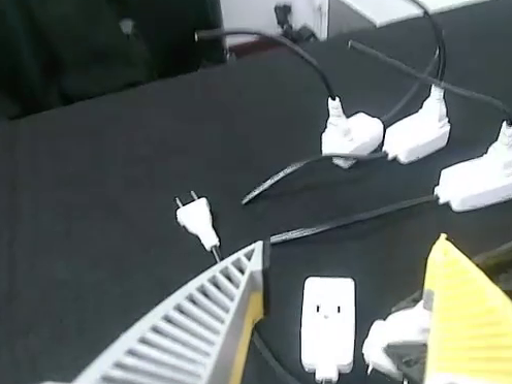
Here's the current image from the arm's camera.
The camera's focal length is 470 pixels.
The loose two-prong plug and the white outlet socket: which of them is farther from the lens? Answer in JSON.
Answer: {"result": "loose two-prong plug"}
Along whichever side is longest, how long is the white outlet socket? I need it in inches. Roughly is fine. Answer in JSON.
Answer: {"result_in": 2}
Based on this photo, what's the distance between the loose two-prong plug located at [195, 219] and the white outlet socket located at [327, 324]? I need it in inches. Roughly is fine. Answer in JSON.
Answer: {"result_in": 5}
